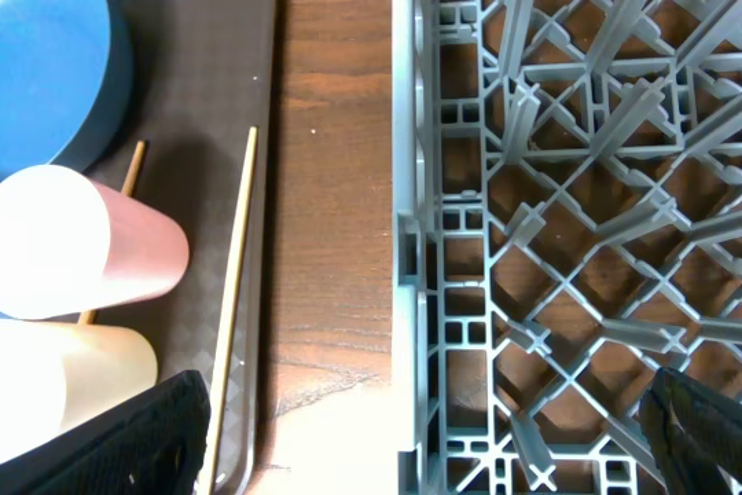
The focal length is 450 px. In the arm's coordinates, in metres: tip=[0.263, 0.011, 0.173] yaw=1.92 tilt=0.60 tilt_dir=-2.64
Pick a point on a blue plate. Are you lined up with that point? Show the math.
Blue plate: pixel (58, 57)
Where the gripper would land if lowered vertically: (451, 352)
Error right in the image ≈ -0.289 m
Error up in the image ≈ 0.209 m
Image right, in the arm's axes = (cos(yaw), sin(yaw)) = (cos(1.92), sin(1.92)) = (-0.342, 0.940)
Image up, in the arm's axes = (-sin(yaw), cos(yaw)) = (-0.940, -0.342)
Move = error right × image right + error up × image up = -0.289 × (-0.342, 0.940) + 0.209 × (-0.940, -0.342) = (-0.098, -0.343) m
Target = tip + move = (0.263, 0.011) + (-0.098, -0.343) = (0.165, -0.332) m
Length of the move = √((-0.098)² + (-0.343)²) = 0.357 m
Lined up (within 0.02 m)? 0.357 ≥ 0.02, so no
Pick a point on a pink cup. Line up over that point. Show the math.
Pink cup: pixel (85, 252)
Where the gripper would land if lowered vertically: (451, 352)
Error right in the image ≈ -0.171 m
Error up in the image ≈ 0.050 m
Image right, in the arm's axes = (cos(yaw), sin(yaw)) = (cos(1.92), sin(1.92)) = (-0.342, 0.940)
Image up, in the arm's axes = (-sin(yaw), cos(yaw)) = (-0.940, -0.342)
Move = error right × image right + error up × image up = -0.171 × (-0.342, 0.940) + 0.050 × (-0.940, -0.342) = (0.011, -0.178) m
Target = tip + move = (0.263, 0.011) + (0.011, -0.178) = (0.274, -0.167) m
Length of the move = √(0.011² + (-0.178)²) = 0.178 m
Lined up already (within 0.02 m)? 0.178 ≥ 0.02, so no
